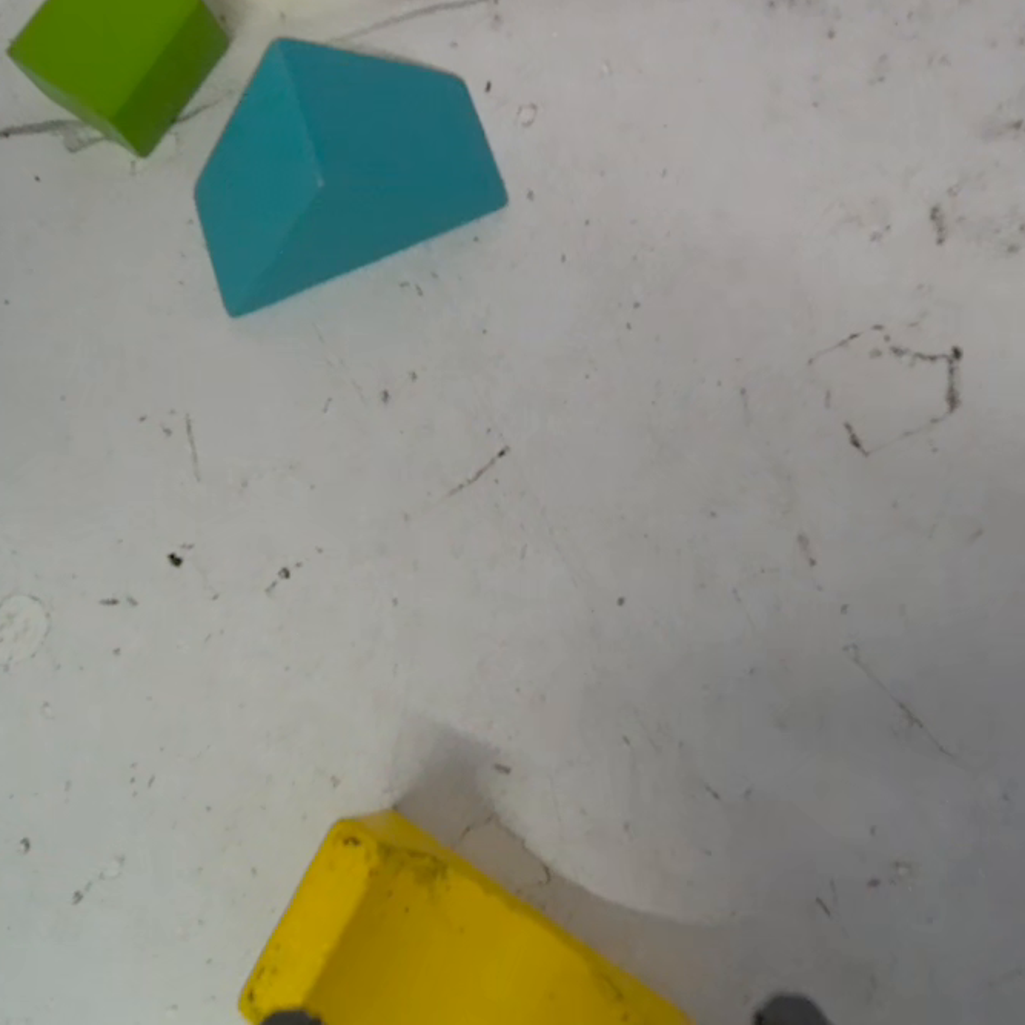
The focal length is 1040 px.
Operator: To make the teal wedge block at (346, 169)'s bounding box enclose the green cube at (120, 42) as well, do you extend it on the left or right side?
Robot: left
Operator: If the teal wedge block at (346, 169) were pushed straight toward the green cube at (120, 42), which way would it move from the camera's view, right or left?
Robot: left
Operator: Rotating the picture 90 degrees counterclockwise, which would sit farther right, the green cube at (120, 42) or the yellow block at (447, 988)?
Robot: the yellow block
